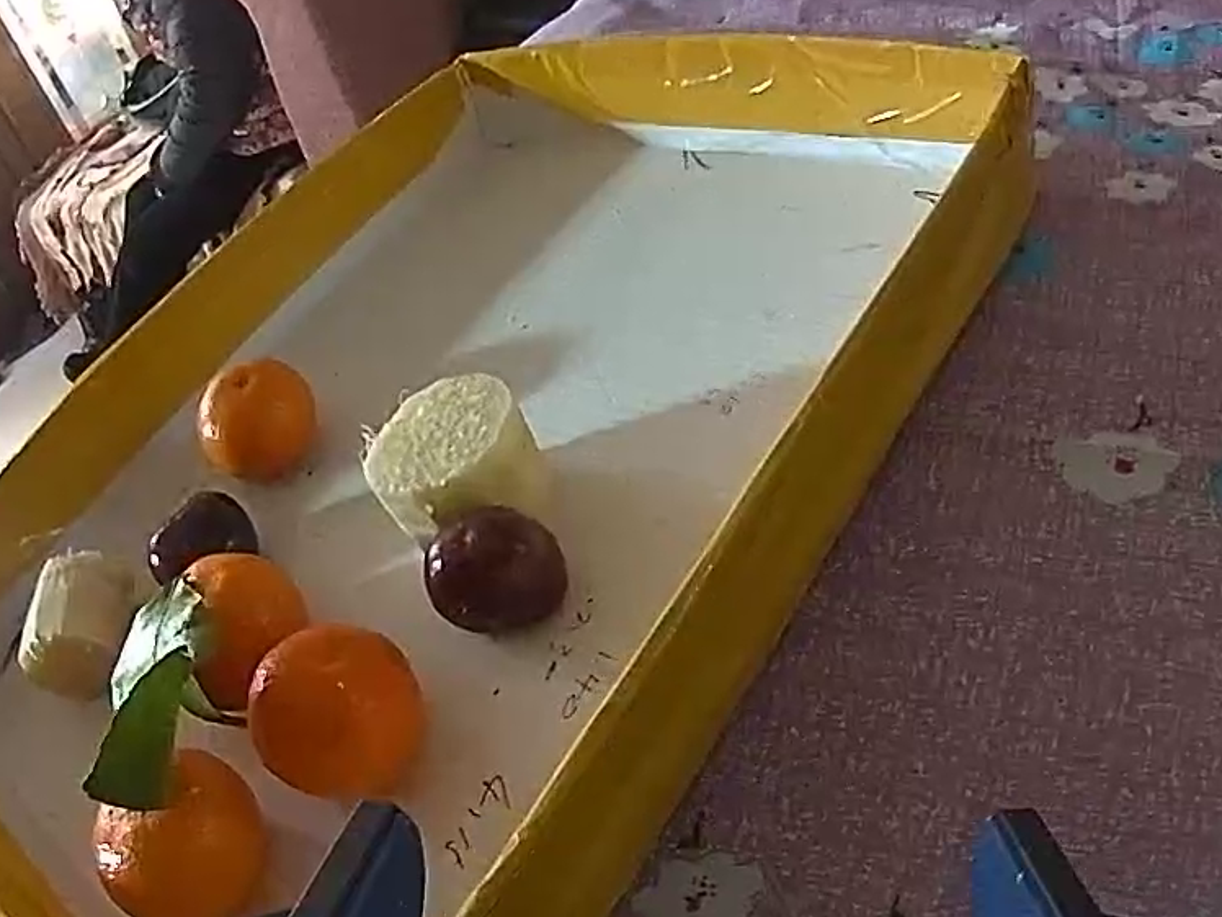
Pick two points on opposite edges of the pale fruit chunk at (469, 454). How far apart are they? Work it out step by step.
True size ≈ 4.0 cm
Opposite edges: (363, 469), (536, 446)
Size in the image = √((536 - 363)² + (469 - 446)²) = 175 px
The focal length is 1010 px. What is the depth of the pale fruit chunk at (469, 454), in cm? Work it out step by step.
Distance from the camera = focal length × true size / size in the image = 1010 × 4.0 / 175 = 23.1 cm
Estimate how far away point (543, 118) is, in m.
0.360
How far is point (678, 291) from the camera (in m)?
0.281
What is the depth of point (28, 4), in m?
2.205
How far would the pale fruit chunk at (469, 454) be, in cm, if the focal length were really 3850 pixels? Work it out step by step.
Distance from the camera = focal length × true size / size in the image = 3850 × 4.0 / 175 = 88.0 cm
